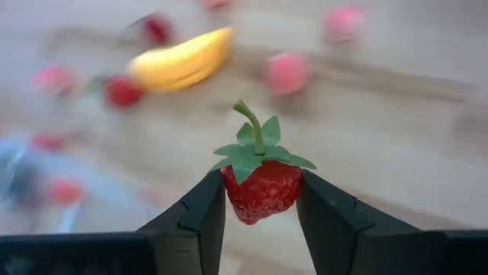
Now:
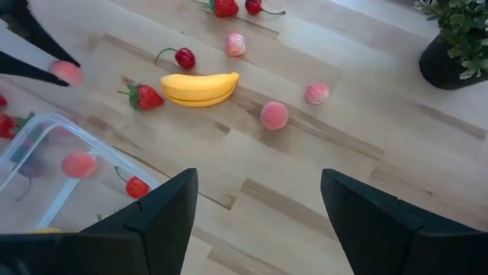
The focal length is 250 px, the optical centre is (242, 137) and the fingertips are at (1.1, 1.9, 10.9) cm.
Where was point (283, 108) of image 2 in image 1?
[300, 58]
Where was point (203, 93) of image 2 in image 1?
[190, 64]
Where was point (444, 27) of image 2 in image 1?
out of view
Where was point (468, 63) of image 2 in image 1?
out of view
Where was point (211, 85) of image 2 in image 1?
[197, 50]
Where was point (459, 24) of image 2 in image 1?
out of view
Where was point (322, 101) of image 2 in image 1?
[354, 33]
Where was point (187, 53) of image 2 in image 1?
[157, 21]
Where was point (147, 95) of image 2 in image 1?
[117, 91]
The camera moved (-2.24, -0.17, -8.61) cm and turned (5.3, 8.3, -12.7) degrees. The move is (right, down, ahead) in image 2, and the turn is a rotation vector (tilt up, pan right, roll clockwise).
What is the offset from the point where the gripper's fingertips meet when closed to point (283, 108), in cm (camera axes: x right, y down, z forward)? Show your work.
Same point in image 1: (300, 58)
Lens distortion: small
Without the rotation = (300, 58) rotated by (-5.3, -8.3, 12.7) degrees = (275, 94)
Parallax in y = 94 - 108 = -14 px
Pixels from centre = 94 - 137 = -43 px
Depth = (focal length · move down - pixels from centre · move ahead) / parallax = (250 · (-0.17) - (-43) · (-8.61)) / (-14) = (-42.5 - 370.23) / (-14) = -412.73 / (-14) = 29.5 cm
Right of the camera = (x - centre x) · depth / focal length = (283 - 242) · 29.5 / 250 = 4.8 cm
Down from the camera = (y - centre y) · depth / focal length = (108 - 137) · 29.5 / 250 = -3.4 cm
From the fingertips = (right, down, depth) - fingertips = (4.8, -3.4, 29.5) - (1.1, 1.9, 10.9) = (3.7, -5.3, 18.6) cm
Between the fingers? no
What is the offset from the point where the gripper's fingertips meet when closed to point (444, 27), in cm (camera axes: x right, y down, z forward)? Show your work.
Same point in image 1: out of view, so can't triangulate
Estimated depth ≈ 20.6 cm
Right of the camera ≈ 16.9 cm
Down from the camera ≈ -9.1 cm
From the fingertips = (right, down, depth) - fingertips = (16.9, -9.1, 20.6) - (1.1, 1.9, 10.9) = (15.8, -11.0, 9.7) cm
Between the fingers? no
